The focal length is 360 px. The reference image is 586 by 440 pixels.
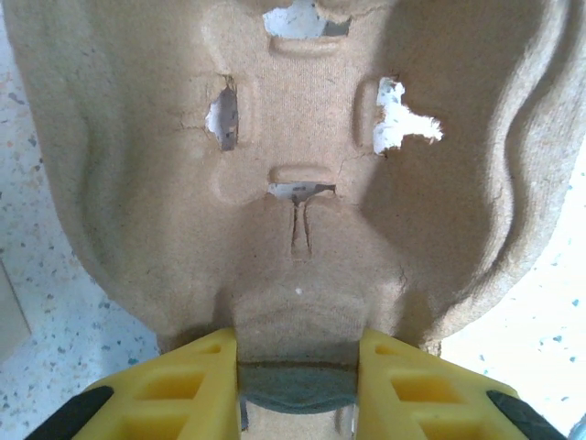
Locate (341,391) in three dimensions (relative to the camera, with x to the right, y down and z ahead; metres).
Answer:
(0.011, 0.041, 0.085)

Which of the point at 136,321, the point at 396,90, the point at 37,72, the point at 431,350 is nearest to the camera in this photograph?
the point at 37,72

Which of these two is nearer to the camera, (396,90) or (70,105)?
(70,105)

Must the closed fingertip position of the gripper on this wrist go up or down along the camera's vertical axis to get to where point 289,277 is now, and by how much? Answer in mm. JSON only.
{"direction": "up", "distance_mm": 21}

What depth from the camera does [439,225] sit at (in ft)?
0.281

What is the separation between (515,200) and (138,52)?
0.084m

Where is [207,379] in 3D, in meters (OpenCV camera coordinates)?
(-0.016, 0.030, 0.067)

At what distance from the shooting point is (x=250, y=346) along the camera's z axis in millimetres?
83

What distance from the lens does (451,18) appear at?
7.7 cm

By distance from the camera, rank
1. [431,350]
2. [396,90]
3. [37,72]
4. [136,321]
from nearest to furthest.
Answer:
1. [37,72]
2. [431,350]
3. [396,90]
4. [136,321]

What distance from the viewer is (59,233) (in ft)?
0.417

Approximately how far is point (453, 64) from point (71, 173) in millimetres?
84

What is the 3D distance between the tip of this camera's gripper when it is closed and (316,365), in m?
0.010

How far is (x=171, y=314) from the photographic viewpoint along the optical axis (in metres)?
0.086

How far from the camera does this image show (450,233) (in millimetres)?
82

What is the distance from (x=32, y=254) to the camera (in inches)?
5.10

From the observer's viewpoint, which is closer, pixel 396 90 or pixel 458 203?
pixel 458 203

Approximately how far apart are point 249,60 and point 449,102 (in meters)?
0.054

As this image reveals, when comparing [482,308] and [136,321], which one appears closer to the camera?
[482,308]

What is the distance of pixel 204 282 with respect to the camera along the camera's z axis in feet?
0.300

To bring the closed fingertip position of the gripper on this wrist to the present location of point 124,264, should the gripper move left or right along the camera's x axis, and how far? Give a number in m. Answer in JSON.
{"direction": "left", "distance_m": 0.040}

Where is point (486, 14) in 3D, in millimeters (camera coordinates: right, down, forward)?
(38, -40, 68)

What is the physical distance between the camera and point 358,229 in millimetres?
97

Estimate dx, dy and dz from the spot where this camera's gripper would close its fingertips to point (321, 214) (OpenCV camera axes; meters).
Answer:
(0.007, -0.036, 0.004)

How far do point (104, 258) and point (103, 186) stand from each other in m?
0.016

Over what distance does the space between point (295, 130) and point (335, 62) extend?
22 mm

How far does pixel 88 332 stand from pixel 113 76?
11.0 centimetres
